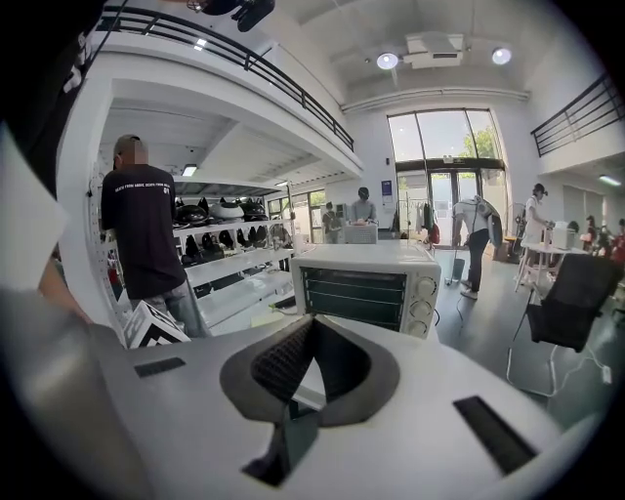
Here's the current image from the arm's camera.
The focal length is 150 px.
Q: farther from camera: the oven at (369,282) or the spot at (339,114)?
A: the spot at (339,114)
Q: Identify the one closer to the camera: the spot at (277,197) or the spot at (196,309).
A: the spot at (196,309)
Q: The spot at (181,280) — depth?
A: approx. 0.71 meters
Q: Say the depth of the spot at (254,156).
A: approx. 2.95 meters
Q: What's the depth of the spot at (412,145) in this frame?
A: approx. 3.55 meters
